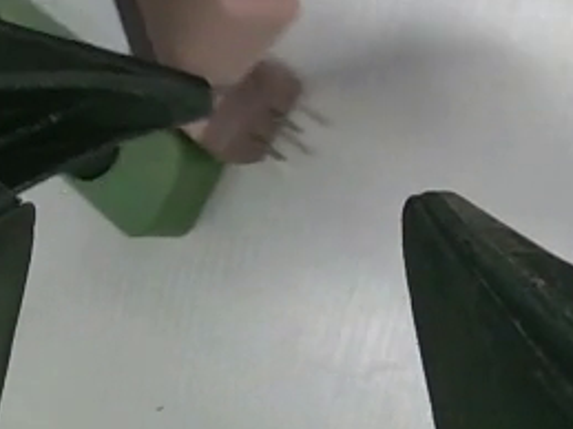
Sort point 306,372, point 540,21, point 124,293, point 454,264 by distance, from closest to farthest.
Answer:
point 454,264 < point 540,21 < point 306,372 < point 124,293

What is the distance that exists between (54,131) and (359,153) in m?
0.141

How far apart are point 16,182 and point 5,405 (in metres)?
0.233

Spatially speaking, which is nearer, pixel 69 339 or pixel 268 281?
pixel 268 281

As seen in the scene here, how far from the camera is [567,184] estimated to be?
0.291 m

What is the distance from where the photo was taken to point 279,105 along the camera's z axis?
331 millimetres

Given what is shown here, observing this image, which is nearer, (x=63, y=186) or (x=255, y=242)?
(x=255, y=242)

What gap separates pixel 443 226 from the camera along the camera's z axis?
126 millimetres

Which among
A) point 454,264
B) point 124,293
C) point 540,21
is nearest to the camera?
point 454,264

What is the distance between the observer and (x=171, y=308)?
0.370 m

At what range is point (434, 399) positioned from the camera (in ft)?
0.439

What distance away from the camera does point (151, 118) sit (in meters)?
0.223

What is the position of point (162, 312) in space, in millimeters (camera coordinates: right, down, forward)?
(-52, 40, 372)

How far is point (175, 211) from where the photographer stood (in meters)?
0.348

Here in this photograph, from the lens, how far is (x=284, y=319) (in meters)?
0.343

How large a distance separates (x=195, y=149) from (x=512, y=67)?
0.402ft

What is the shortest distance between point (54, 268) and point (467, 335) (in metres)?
0.316

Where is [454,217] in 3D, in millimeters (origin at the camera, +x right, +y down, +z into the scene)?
(23, 0, 123)

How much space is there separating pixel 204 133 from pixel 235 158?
0.052 ft

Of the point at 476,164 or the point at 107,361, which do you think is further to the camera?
the point at 107,361

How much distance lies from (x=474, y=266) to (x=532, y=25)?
0.206 m

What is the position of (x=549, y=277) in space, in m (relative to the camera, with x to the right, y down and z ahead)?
(0.029, 0.007, 0.100)

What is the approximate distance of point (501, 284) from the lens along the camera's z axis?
3.95 inches
